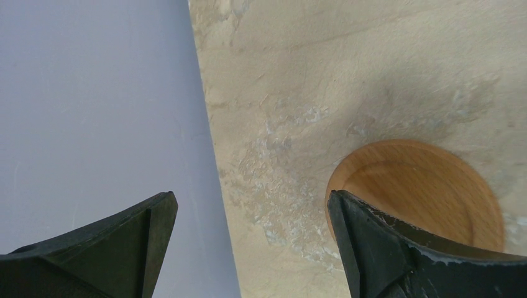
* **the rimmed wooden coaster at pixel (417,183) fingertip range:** 9 cm.
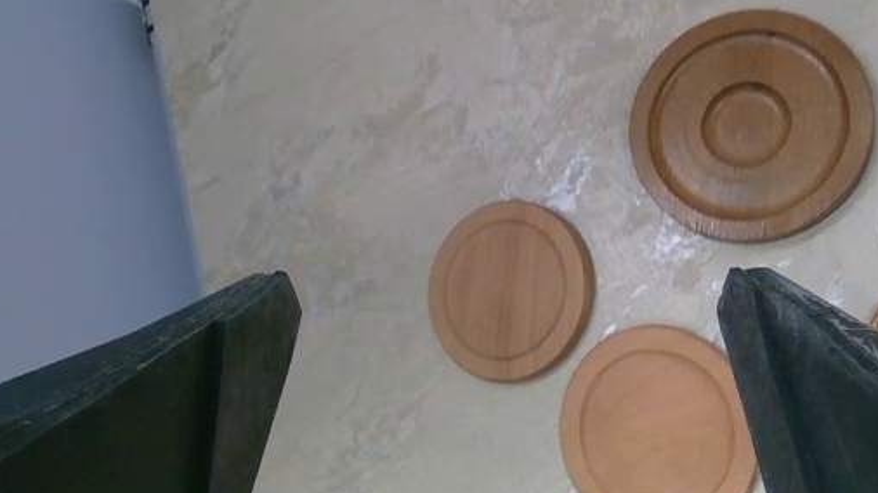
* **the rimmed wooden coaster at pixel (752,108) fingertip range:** 22 cm.
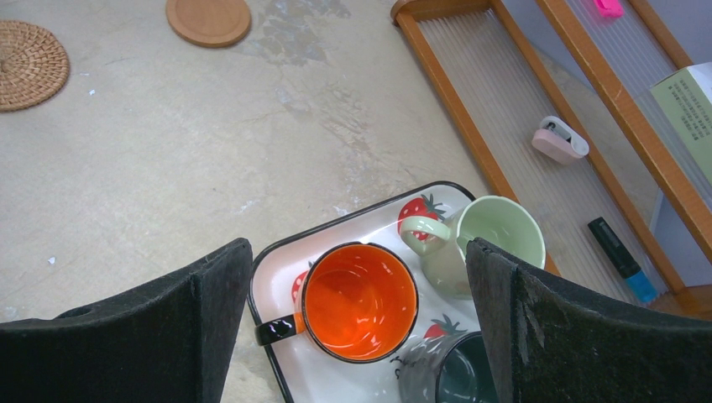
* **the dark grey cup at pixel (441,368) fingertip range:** 17 cm.
